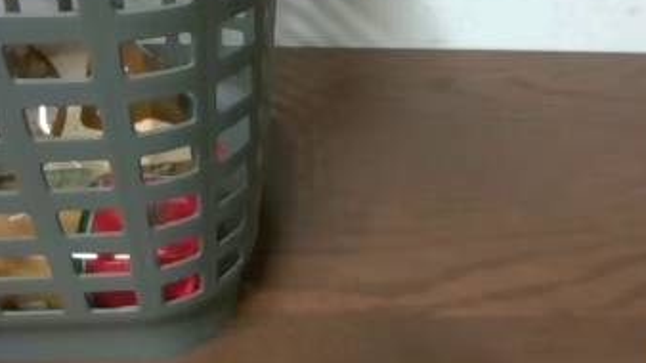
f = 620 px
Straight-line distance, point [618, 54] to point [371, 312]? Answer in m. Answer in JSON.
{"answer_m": 0.429}
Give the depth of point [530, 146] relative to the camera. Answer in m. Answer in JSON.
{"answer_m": 0.464}
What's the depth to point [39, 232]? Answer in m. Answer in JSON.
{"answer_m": 0.237}
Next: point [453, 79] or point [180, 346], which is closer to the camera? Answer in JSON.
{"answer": "point [180, 346]"}
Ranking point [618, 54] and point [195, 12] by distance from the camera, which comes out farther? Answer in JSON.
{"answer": "point [618, 54]"}
